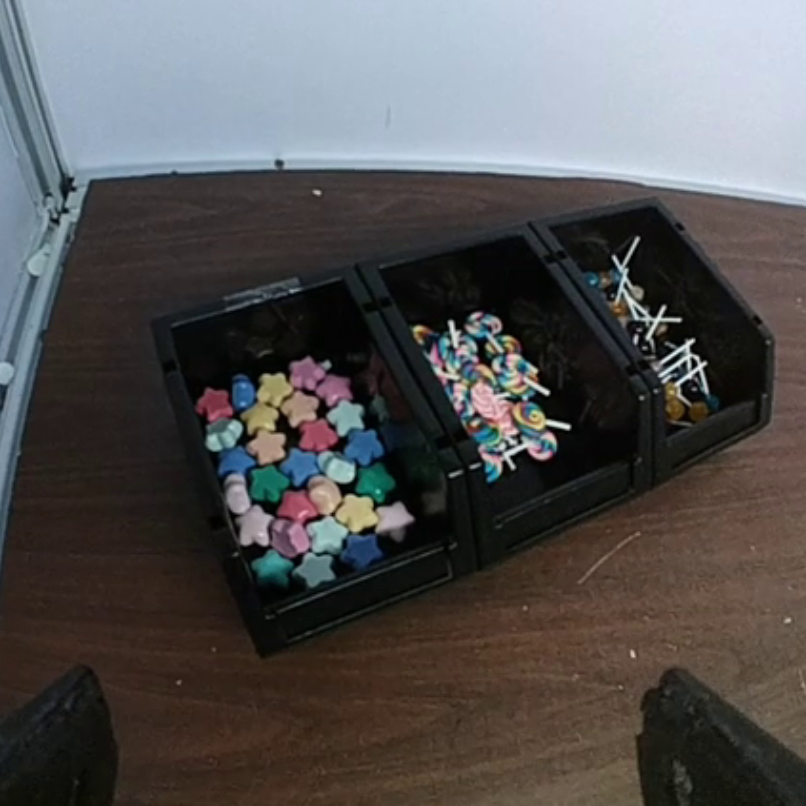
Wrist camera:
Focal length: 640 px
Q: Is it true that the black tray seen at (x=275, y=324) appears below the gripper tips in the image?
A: No.
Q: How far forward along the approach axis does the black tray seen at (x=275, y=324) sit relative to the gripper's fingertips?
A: The black tray seen at (x=275, y=324): 285 millimeters.
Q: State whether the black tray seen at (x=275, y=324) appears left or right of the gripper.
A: Left.
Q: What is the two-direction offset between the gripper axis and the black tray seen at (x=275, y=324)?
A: You'd move 59 millimeters left and 33 millimeters down.
